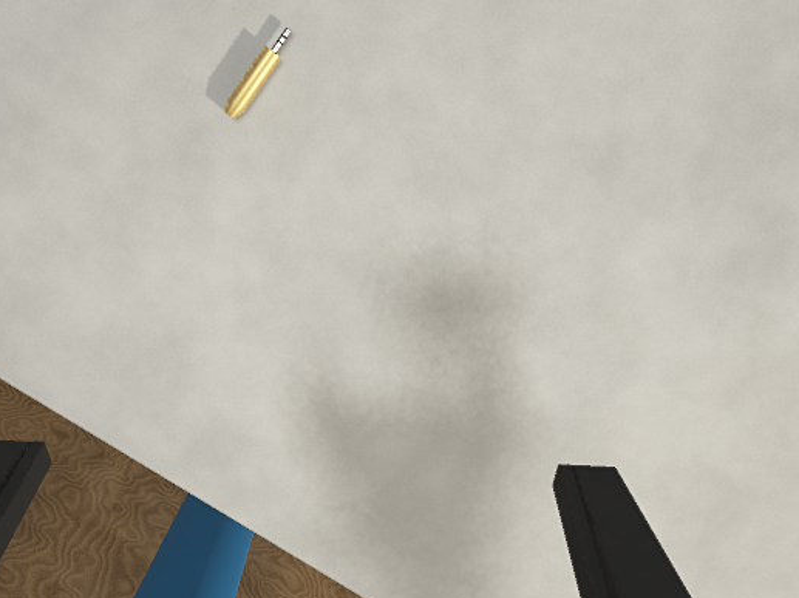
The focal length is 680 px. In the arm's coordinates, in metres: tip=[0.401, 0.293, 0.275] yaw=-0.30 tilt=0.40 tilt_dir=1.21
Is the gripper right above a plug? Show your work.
Plug: at (254, 78)
Where the gripper would land: (342, 247)
Error right in the image ≈ -0.045 m
Error up in the image ≈ 0.085 m
Image right, in the arm's axes = (cos(yaw), sin(yaw)) = (cos(-0.30), sin(-0.30)) = (0.955, -0.296)
Image up, in the arm's axes = (-sin(yaw), cos(yaw)) = (0.296, 0.955)
Move = error right · image right + error up · image up = -0.045 · (0.955, -0.296) + 0.085 · (0.296, 0.955) = (-0.018, 0.094) m
Goal = tip + move = (0.401, 0.293) + (-0.018, 0.094) = (0.383, 0.387) m
Distance to move = √((-0.018)² + 0.094²) = 0.096 m
Lined up (within 0.02 m)? 0.096 ≥ 0.02, so no
